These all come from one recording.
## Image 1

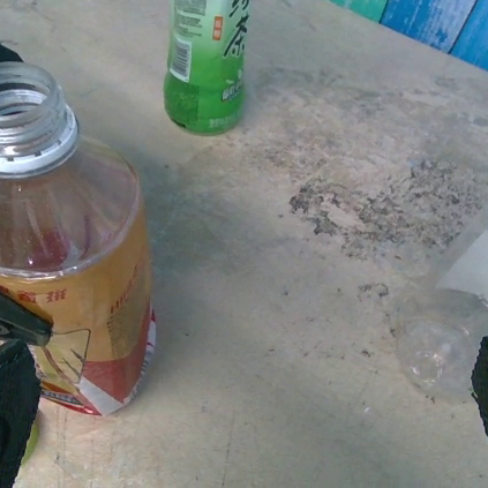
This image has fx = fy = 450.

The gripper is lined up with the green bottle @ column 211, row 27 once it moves 0.030 m to the left and 0.040 m up.
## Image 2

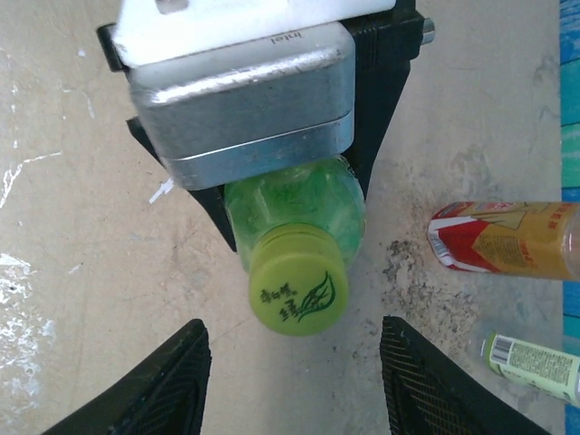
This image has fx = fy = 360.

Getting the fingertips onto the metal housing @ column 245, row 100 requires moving 0.009 m to the left, 0.063 m up and 0.006 m back.
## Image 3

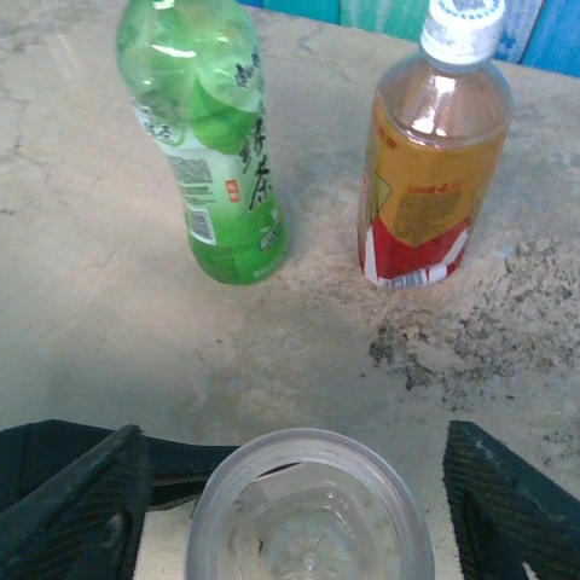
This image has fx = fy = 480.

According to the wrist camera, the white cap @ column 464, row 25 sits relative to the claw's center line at 0.078 m up.
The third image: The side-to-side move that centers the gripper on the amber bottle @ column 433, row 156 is 0.062 m to the right.
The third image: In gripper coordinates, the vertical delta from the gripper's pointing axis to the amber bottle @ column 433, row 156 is 0.026 m up.
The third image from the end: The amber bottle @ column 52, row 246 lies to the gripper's left.
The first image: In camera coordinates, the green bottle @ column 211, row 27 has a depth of 0.312 m.
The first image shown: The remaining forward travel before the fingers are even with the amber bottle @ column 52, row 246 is 0.048 m.
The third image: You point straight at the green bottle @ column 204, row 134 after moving 0.043 m to the left and 0.035 m up.
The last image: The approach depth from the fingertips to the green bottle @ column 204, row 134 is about 0.154 m.
